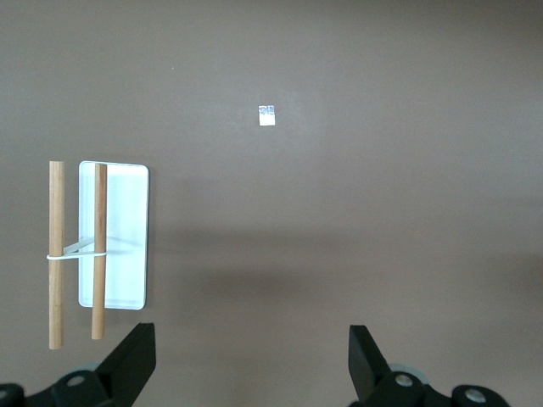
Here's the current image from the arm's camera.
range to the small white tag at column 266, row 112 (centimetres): 51.7
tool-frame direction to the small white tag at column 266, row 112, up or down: up
